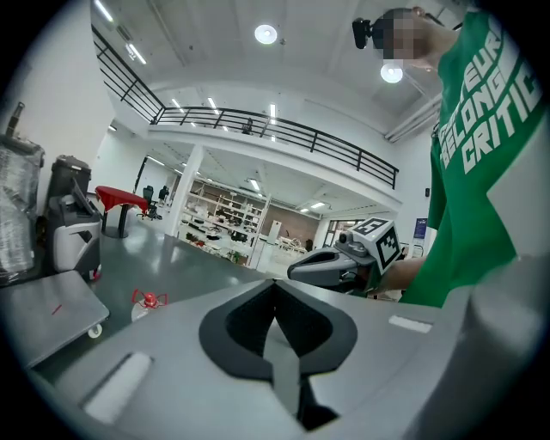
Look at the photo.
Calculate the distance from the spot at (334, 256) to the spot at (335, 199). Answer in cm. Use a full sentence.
The actual distance between the spot at (334, 256) and the spot at (335, 199) is close to 520 centimetres.

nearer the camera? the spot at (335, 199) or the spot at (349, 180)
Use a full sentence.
Comparing the spot at (335, 199) with the spot at (349, 180), the nearer to the camera is the spot at (349, 180).

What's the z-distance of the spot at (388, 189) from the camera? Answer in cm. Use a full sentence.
Looking through the camera, the spot at (388, 189) is about 293 centimetres away.

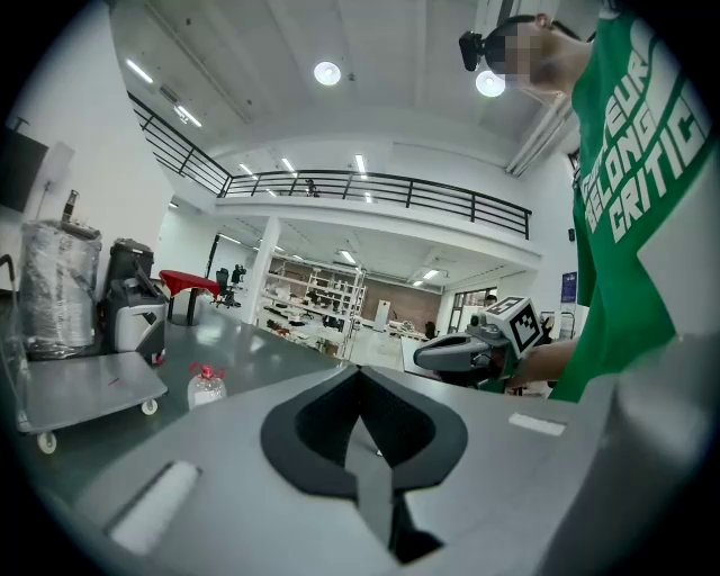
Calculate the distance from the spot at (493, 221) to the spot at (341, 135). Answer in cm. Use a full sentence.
The actual distance between the spot at (493, 221) and the spot at (341, 135) is close to 433 centimetres.

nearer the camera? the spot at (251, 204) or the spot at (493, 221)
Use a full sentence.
Comparing the spot at (251, 204) with the spot at (493, 221), the nearer to the camera is the spot at (493, 221).

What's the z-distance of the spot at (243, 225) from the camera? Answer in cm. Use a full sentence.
Looking through the camera, the spot at (243, 225) is about 533 centimetres away.

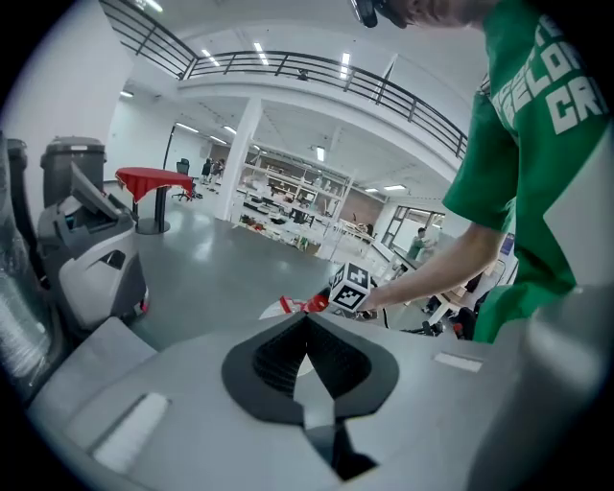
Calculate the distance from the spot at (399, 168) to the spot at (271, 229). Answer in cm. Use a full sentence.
The actual distance between the spot at (399, 168) and the spot at (271, 229) is close to 390 centimetres.

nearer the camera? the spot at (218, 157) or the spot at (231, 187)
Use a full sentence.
Comparing the spot at (218, 157) with the spot at (231, 187), the nearer to the camera is the spot at (231, 187).

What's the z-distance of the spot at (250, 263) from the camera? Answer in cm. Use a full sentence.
Looking through the camera, the spot at (250, 263) is about 185 centimetres away.

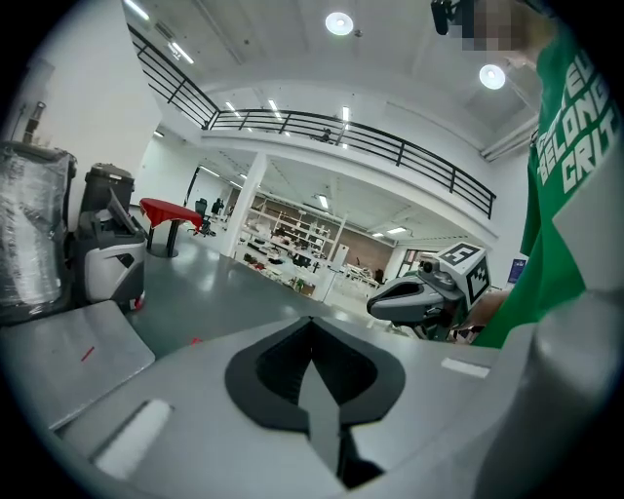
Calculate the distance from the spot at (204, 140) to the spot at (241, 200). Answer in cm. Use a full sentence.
The actual distance between the spot at (204, 140) and the spot at (241, 200) is close to 261 centimetres.

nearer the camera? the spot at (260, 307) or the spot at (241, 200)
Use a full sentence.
Comparing the spot at (260, 307) with the spot at (241, 200), the nearer to the camera is the spot at (260, 307).

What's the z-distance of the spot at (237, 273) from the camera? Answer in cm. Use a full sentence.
Looking through the camera, the spot at (237, 273) is about 263 centimetres away.

